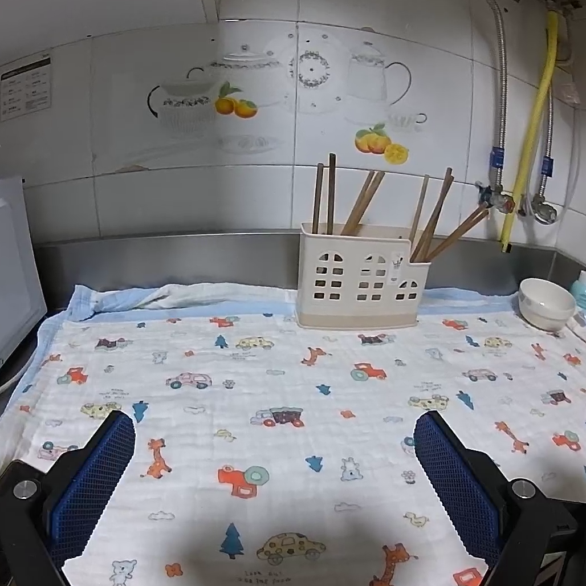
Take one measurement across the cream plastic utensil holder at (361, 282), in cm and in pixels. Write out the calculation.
True size: about 15.6 cm
Opposite edges: (361, 328), (365, 225)
Size in pixels = sqrt((365 - 361)^2 + (328 - 225)^2) = 103 px
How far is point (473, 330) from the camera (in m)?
0.516
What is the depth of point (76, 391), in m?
0.368
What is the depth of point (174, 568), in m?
0.204
